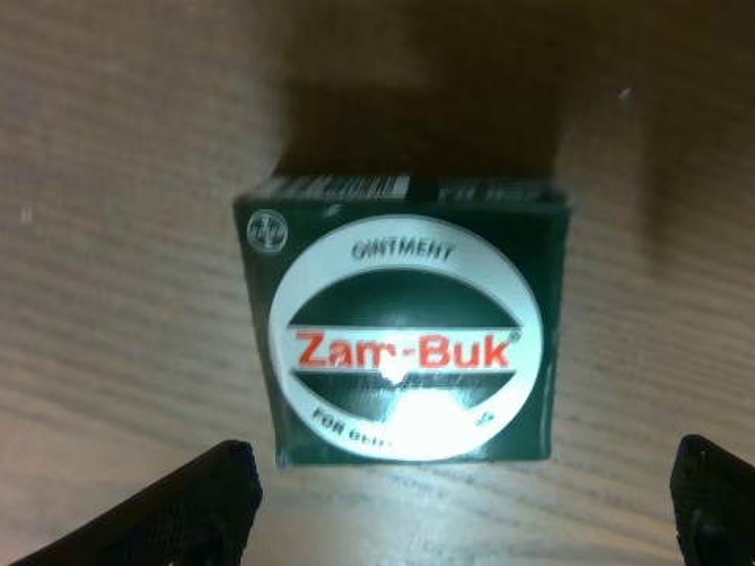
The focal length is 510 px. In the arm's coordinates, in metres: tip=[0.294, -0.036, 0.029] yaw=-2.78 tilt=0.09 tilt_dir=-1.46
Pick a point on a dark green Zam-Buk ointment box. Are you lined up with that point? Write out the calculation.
Dark green Zam-Buk ointment box: at (401, 321)
Spot straight below the gripper: (444, 428)
Offset right in the image ≈ -0.008 m
Offset up in the image ≈ 0.024 m
Image right, in the arm's axes = (cos(yaw), sin(yaw)) = (cos(-2.78), sin(-2.78)) = (-0.935, -0.354)
Image up, in the arm's axes = (-sin(yaw), cos(yaw)) = (0.354, -0.935)
Move = offset right * image right + offset up * image up = -0.008 * (-0.935, -0.354) + 0.024 * (0.354, -0.935) = (0.016, -0.020) m
New position = tip + move = (0.294, -0.036) + (0.016, -0.020) = (0.310, -0.056) m
Length of the move = sqrt(0.016^2 + (-0.020)^2) = 0.026 m
Lined up (within 0.02 m)? 0.026 >= 0.02, so no
